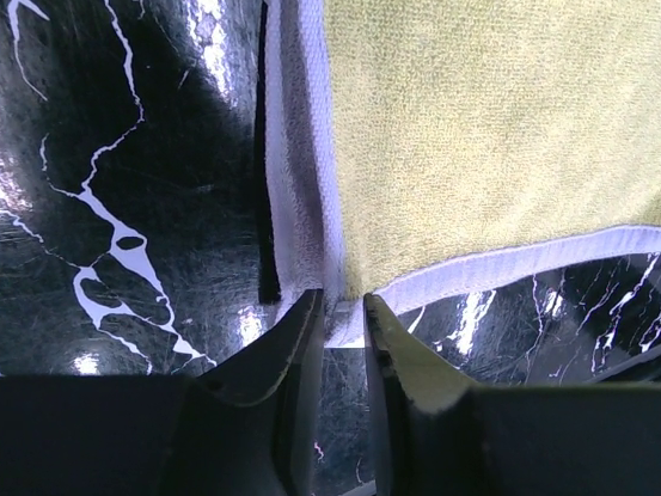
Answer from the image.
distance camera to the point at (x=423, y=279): 192mm.
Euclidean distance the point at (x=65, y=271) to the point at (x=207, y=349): 58mm.
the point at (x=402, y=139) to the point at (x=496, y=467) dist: 132mm.
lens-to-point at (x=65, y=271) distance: 139mm.
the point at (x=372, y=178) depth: 159mm.
